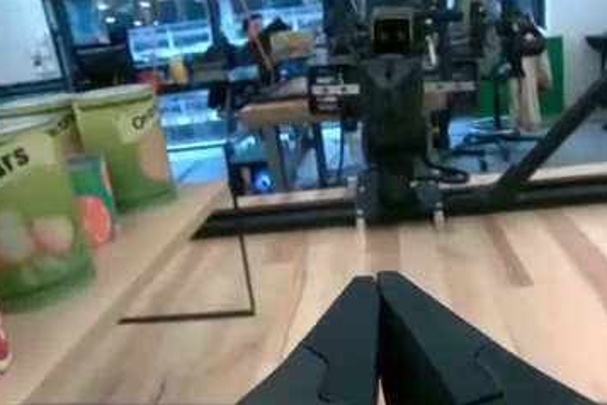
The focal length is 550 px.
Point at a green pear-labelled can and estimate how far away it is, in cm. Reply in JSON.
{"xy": [118, 113], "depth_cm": 43.2}
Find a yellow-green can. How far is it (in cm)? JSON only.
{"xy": [53, 102], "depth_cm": 45.1}
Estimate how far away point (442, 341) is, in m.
0.07
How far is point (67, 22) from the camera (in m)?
4.24
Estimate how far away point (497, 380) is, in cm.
6.4
